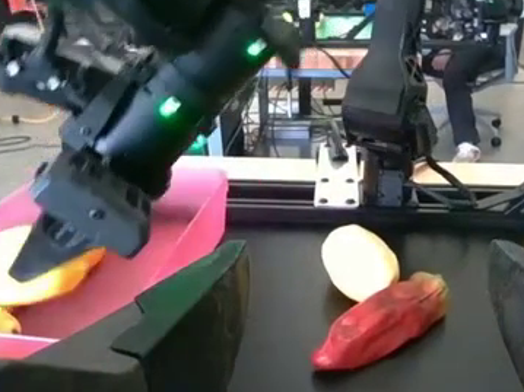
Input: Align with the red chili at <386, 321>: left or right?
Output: right
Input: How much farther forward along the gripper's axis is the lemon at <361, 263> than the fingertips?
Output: about 249 mm
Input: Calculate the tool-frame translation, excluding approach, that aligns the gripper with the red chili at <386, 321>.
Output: right 29 mm; down 156 mm
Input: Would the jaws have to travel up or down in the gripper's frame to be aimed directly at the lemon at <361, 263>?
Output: down
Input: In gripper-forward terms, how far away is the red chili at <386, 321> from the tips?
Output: about 191 mm
